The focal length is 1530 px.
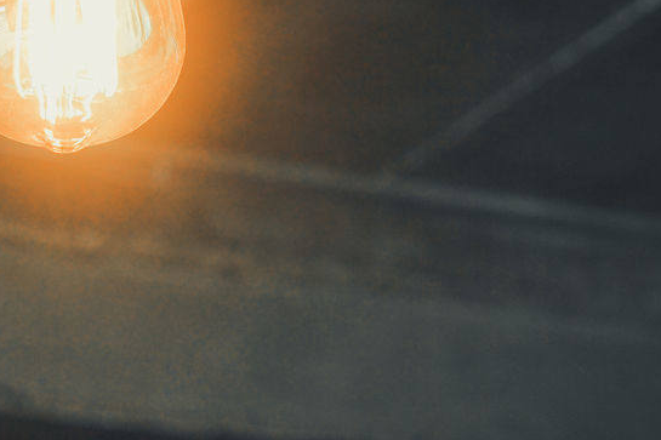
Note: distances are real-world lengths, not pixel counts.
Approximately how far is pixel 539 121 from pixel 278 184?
2.24 ft

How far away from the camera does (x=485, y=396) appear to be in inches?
162

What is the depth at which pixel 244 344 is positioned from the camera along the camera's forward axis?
3.83m

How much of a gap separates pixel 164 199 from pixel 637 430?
1.47 m

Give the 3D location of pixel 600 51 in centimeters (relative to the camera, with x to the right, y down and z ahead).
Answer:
(60, -38, 349)

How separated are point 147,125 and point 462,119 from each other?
768 millimetres

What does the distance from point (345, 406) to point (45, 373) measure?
2.59ft

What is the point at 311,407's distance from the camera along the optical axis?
3869 mm

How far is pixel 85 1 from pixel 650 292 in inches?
136

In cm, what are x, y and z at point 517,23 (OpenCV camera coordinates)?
(40, -42, 335)

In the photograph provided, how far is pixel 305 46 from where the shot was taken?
11.2 ft

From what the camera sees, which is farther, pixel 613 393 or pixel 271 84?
pixel 613 393

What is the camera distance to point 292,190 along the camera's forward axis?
13.1ft

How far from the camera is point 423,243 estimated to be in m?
4.12

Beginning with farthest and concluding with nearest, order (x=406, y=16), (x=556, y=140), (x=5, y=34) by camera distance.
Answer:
(x=556, y=140), (x=406, y=16), (x=5, y=34)

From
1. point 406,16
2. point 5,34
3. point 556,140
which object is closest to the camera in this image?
point 5,34

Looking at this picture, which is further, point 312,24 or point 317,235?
point 317,235

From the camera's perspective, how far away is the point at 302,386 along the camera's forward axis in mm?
3875

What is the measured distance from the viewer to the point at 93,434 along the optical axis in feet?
12.2

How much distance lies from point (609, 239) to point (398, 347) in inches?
29.1

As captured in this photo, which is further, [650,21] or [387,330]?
[387,330]

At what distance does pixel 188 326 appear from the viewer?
3.78m

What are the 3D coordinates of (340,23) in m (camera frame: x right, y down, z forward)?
(0.02, -0.42, 3.30)
